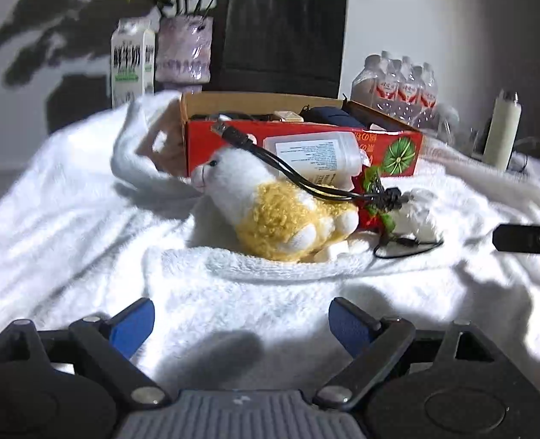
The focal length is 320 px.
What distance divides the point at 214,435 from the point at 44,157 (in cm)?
37.4

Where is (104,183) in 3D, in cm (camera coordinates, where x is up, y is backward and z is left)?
(4.0, -31.7, 18.1)

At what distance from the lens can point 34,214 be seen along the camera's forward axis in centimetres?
24.6

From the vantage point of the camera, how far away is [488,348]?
69mm

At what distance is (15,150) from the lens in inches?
28.26

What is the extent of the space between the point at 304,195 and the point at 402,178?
258mm

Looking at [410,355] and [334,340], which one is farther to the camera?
[334,340]

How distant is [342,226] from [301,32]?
508 mm

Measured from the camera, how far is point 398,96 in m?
0.695

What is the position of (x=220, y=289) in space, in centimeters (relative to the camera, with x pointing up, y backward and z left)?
(-4.6, -20.5, 3.2)

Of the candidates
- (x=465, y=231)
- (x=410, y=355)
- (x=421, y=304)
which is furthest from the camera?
(x=465, y=231)

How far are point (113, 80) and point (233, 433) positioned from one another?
0.640m

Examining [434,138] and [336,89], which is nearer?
[434,138]

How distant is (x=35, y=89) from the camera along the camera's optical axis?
25.43 inches

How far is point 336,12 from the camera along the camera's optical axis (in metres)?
0.544

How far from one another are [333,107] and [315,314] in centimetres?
45.2

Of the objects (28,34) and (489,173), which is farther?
(28,34)

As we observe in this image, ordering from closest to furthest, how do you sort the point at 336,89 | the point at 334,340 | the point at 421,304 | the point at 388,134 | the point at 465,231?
the point at 334,340 < the point at 421,304 < the point at 465,231 < the point at 388,134 < the point at 336,89

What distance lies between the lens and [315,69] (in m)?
0.603

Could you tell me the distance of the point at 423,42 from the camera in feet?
2.183

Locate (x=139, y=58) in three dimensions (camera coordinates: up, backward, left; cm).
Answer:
(30.5, -51.1, 23.8)

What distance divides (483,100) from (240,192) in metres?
0.901

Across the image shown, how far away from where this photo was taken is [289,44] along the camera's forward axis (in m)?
0.581
